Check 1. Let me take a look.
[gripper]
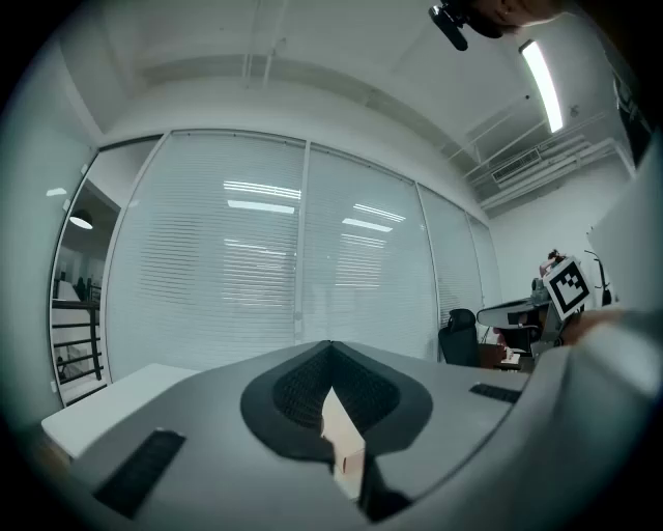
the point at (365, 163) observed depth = 1.17 meters.
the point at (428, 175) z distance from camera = 1.54 meters.
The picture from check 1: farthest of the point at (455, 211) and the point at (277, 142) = The point at (455, 211).
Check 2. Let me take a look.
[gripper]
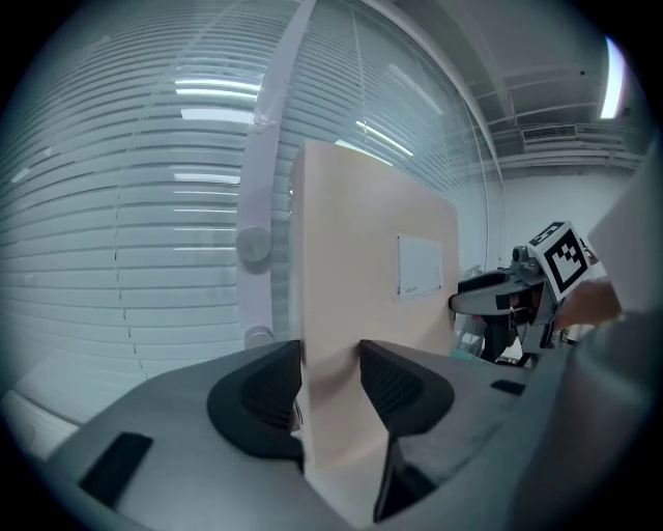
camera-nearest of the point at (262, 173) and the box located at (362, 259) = The box located at (362, 259).
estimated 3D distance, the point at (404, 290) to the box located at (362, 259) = 0.05 meters.
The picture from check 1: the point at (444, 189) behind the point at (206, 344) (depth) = 1.07 meters.
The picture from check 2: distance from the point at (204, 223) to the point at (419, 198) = 0.21 meters.
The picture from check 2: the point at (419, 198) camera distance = 0.12 meters.
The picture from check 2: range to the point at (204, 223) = 0.13 meters.
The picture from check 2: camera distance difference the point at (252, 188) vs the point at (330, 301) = 0.03 meters.
